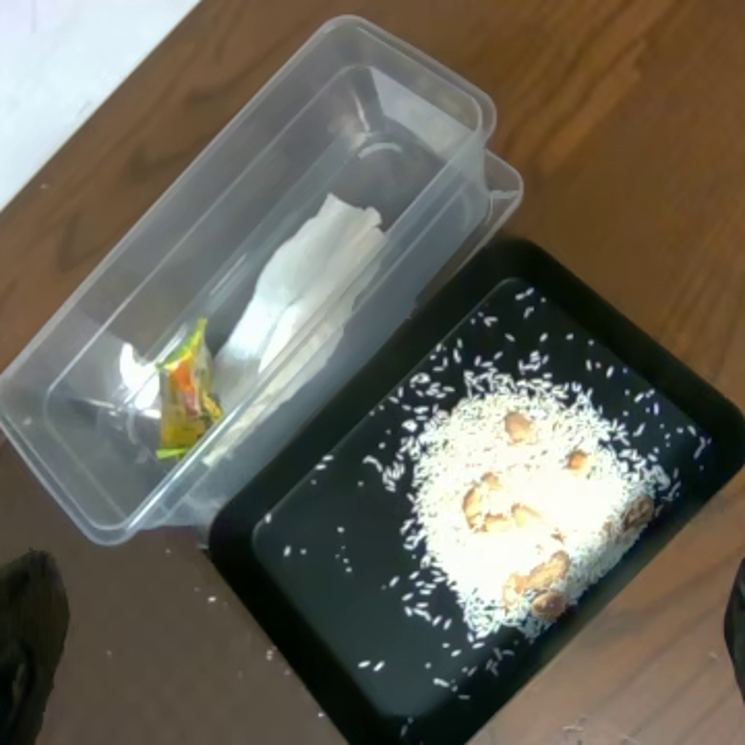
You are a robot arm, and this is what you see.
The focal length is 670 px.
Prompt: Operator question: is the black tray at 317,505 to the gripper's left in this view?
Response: yes

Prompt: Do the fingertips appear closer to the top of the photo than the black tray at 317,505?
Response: no

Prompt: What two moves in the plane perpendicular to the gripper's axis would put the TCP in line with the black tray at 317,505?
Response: left by 4.6 cm, down by 18.6 cm

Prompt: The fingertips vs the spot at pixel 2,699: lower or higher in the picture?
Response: higher

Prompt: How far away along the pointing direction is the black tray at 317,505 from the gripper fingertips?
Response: 28.1 cm

